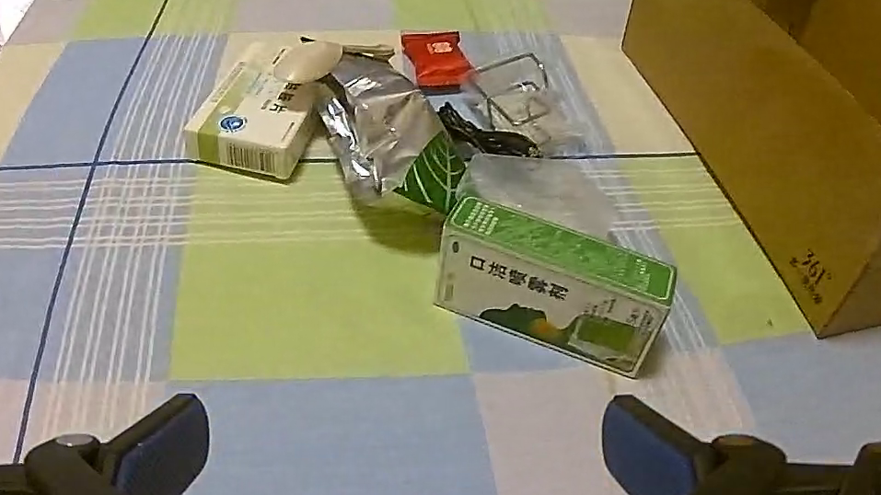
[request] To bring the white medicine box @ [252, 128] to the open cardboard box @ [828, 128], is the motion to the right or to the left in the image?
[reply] Right.
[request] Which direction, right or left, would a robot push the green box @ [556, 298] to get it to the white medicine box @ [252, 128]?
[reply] Left.
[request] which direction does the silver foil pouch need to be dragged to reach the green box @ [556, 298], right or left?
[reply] Right.
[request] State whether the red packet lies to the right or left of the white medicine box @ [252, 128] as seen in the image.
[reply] Right.
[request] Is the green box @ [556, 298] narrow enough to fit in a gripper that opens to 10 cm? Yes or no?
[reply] Yes.
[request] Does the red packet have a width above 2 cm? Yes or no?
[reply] Yes.
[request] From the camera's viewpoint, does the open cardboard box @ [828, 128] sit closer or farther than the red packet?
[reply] Closer.
